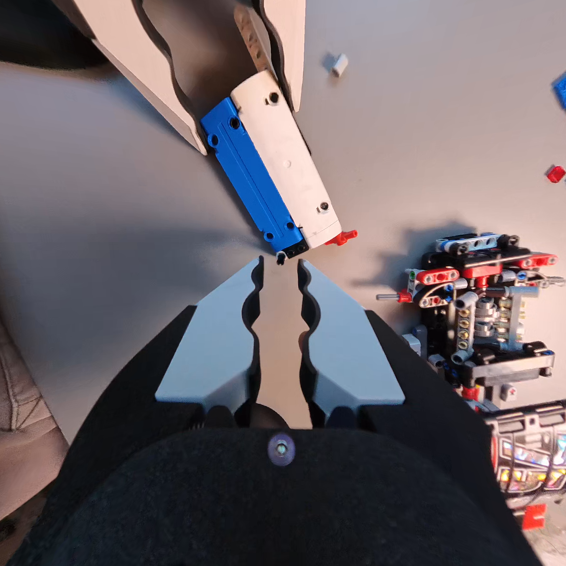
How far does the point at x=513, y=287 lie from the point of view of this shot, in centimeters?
Roughly 15 cm.

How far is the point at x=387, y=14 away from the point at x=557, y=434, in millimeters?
Close to 264 mm.

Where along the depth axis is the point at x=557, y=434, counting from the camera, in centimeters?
That's 14 cm.

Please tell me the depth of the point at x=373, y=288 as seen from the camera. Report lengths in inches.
About 7 in.

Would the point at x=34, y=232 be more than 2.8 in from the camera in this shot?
Yes

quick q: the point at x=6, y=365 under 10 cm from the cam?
No

